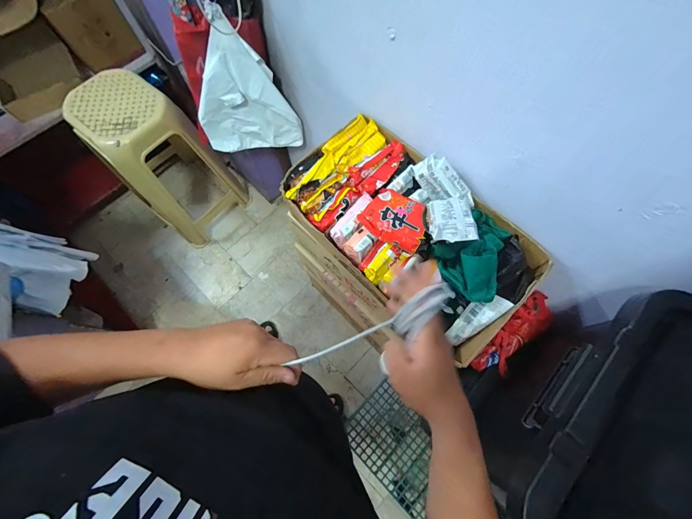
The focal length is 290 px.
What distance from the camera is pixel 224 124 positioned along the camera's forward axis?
91.2cm

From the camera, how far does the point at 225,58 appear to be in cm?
74.7

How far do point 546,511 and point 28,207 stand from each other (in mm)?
1699

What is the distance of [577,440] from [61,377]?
22.74 inches

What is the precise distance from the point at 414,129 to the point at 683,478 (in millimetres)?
755

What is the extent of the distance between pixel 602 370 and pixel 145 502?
530 millimetres

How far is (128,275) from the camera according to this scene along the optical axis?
133.2cm

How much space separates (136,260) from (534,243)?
1553 millimetres

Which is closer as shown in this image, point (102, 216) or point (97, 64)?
point (97, 64)

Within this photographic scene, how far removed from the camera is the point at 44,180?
3.616 feet

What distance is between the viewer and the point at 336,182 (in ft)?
2.163

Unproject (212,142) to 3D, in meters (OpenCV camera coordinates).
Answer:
(-0.436, -0.382, 0.958)

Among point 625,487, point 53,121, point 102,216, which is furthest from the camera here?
point 102,216

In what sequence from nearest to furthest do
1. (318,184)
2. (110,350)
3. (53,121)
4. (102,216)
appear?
(110,350) → (318,184) → (53,121) → (102,216)

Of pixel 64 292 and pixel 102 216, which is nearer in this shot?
pixel 64 292

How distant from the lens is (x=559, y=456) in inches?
14.68

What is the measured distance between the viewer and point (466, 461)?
27.1 centimetres

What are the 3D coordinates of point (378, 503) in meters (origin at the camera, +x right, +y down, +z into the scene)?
(0.116, 0.855, 1.028)

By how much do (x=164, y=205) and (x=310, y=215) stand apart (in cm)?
79.8

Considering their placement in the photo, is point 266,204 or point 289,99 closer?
point 289,99

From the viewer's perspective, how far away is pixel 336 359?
3.938 ft

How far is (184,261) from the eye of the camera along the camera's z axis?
1.319 metres

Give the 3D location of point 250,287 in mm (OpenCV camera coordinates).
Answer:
(-427, 126, 1316)
